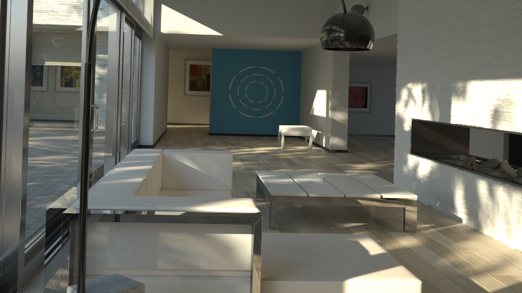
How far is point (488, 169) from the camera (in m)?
5.079
